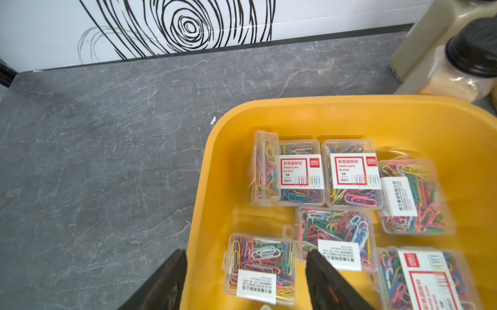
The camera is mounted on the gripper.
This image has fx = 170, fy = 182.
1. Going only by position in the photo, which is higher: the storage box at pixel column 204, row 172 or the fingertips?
The storage box at pixel column 204, row 172.
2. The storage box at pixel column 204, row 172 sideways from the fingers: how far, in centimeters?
3.8 centimeters left.
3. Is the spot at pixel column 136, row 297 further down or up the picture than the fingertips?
Down.
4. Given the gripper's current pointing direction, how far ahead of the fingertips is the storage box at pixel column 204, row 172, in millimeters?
71 millimeters.
